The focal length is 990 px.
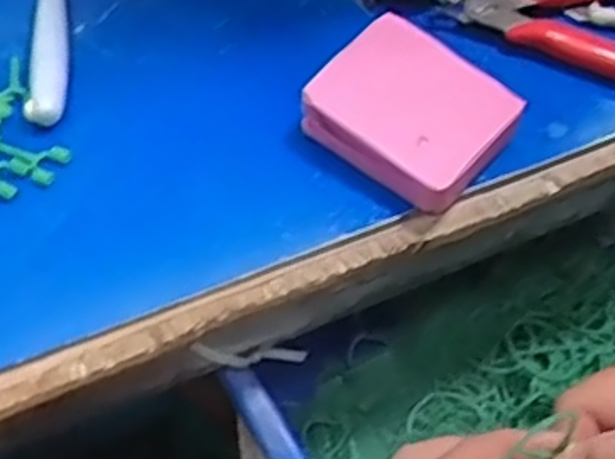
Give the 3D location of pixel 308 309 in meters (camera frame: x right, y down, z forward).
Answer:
(0.000, 0.032, 0.397)

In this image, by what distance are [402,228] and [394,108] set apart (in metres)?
0.046

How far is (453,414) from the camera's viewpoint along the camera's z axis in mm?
459

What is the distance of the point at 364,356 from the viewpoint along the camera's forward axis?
48.0cm

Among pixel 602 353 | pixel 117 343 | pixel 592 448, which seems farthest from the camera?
pixel 602 353

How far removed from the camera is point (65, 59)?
42.7 cm

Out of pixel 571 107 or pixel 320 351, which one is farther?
pixel 320 351

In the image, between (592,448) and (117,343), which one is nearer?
(592,448)

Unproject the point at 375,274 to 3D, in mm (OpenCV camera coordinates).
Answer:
(27, 18, 389)

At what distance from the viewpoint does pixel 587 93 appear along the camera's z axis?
0.412 metres

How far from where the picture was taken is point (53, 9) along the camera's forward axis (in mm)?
443

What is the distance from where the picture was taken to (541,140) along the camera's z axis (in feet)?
1.314

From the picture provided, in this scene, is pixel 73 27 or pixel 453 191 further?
pixel 73 27

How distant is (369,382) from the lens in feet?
1.562

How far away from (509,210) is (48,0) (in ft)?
0.743

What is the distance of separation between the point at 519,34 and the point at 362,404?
0.186m

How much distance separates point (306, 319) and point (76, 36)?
0.165m

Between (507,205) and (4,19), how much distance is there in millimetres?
240

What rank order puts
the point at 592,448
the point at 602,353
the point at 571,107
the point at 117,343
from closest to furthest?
the point at 592,448
the point at 117,343
the point at 571,107
the point at 602,353

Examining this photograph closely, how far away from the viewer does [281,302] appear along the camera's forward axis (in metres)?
0.375

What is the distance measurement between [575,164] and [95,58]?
0.689 ft

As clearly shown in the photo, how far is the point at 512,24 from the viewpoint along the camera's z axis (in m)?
0.425

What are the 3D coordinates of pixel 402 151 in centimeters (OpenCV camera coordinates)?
(3.6, -3.0, 37.5)
